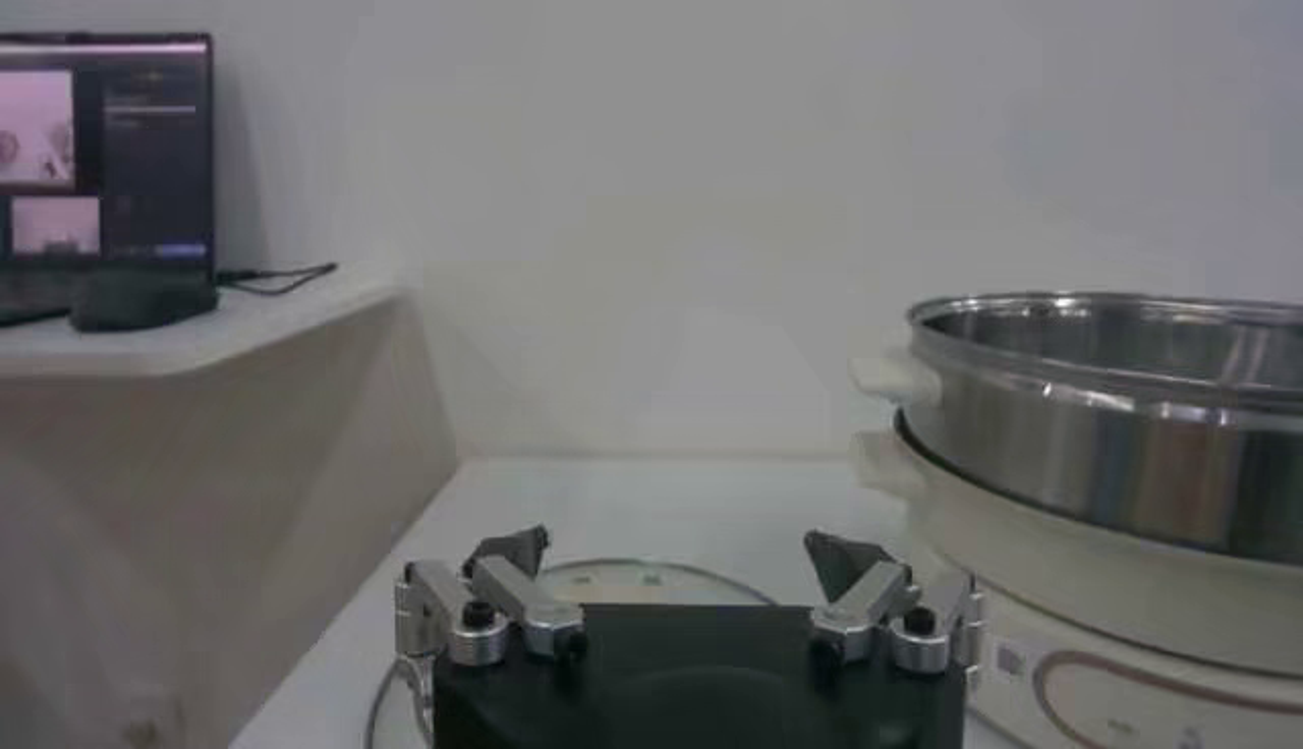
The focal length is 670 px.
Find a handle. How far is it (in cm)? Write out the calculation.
Pixel: (888, 375)
Endpoints: (849, 372), (938, 377)
Size in the image = sqrt((938 - 849)^2 + (377 - 372)^2) = 89 px
Actual size ≈ 5.1 cm
Distance = focal length * actual size / size in the image = 670 * 5.1 / 89 = 38.4 cm
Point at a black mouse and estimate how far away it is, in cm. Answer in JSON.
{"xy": [129, 300], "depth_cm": 47.2}
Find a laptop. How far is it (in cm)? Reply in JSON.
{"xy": [106, 94], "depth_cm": 68.3}
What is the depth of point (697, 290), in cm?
73.6
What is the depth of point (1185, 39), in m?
0.642
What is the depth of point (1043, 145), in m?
0.676
